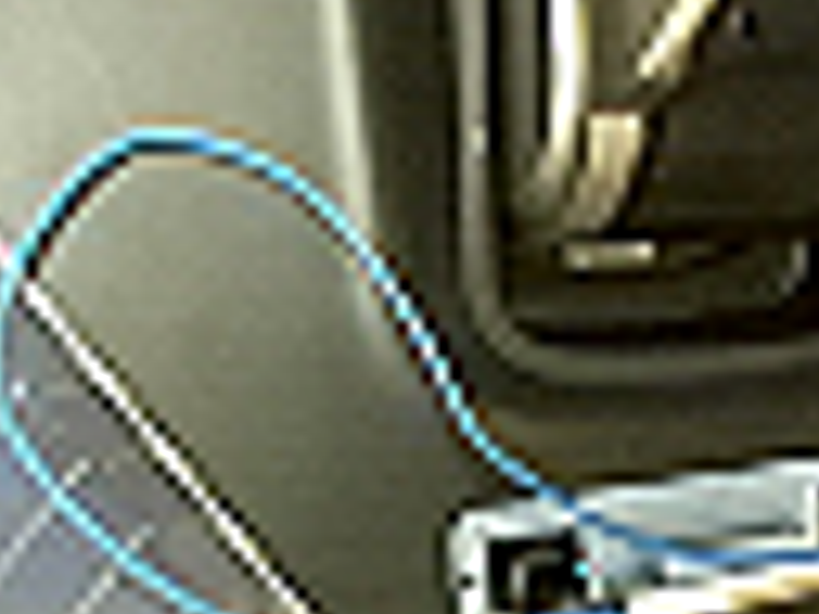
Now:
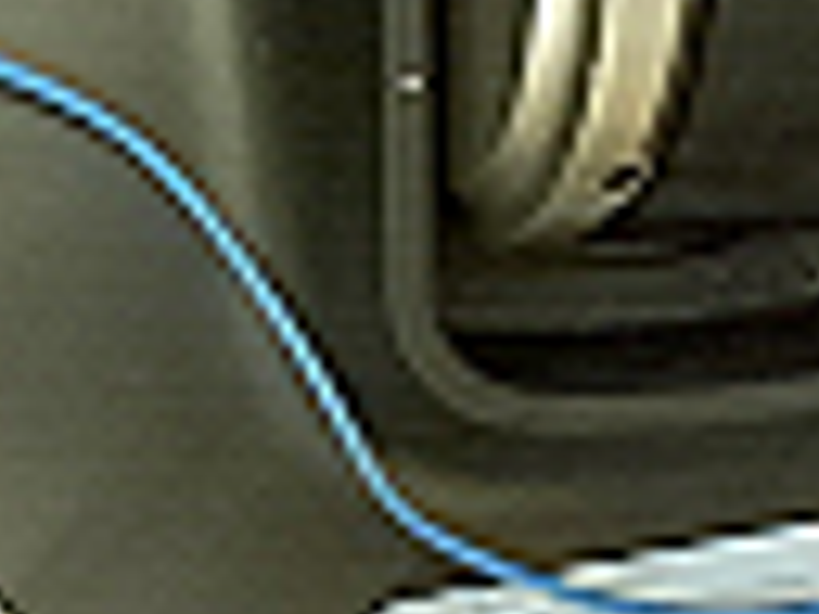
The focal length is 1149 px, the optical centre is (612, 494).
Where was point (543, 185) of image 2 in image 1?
[567, 198]
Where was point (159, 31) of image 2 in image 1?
[312, 111]
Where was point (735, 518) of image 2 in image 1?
[720, 455]
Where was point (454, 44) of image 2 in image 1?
[505, 101]
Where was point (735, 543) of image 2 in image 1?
[720, 478]
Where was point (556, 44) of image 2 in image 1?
[573, 101]
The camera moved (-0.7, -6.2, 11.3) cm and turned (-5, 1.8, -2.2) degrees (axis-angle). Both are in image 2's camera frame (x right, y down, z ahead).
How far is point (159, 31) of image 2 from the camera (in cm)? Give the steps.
Match in image 1: (312, 111)
Lens distortion: small
Without the rotation = (312, 111) rotated by (5, -1.8, 2.2) degrees = (280, -21)
Shift in x = 280 − 159 = 121 px
Pixels from centre = 280 − 612 = -332 px
Depth = (focal length × move right − pixels from centre × move ahead) / shift = (1149 × (-0.7) − (-332) × 11.3) / 121 = (-804.3 − (-3751.6)) / 121 = 2947.3 / 121 = 24.4 cm
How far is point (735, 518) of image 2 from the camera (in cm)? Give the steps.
Match in image 1: (720, 455)
Lens distortion: small
Without the rotation = (720, 455) rotated by (5, -1.8, 2.2) degrees = (688, 358)
Shift in y = 358 − 518 = -160 px
Pixels from centre = 358 − 494 = -136 px
Depth = (focal length × move down − pixels from centre × move ahead) / shift = (1149 × (-6.2) − (-136) × 11.3) / (-160) = (-7123.8 − (-1536.8)) / (-160) = -5587 / (-160) = 34.9 cm
